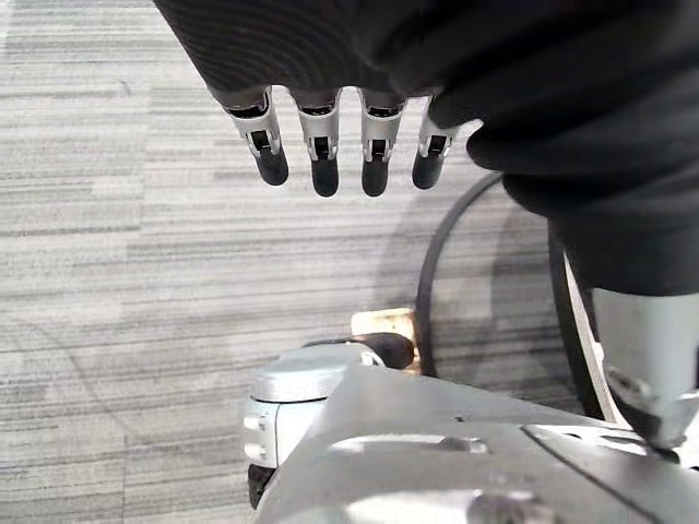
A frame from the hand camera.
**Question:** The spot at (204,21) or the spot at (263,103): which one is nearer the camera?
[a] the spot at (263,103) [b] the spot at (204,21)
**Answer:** b

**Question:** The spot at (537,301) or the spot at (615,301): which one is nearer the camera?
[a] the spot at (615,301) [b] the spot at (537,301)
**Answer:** a

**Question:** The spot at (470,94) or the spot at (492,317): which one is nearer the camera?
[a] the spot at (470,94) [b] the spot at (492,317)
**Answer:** a

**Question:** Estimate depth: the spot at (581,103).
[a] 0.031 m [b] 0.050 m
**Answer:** b

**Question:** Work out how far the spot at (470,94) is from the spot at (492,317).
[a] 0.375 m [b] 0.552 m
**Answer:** b

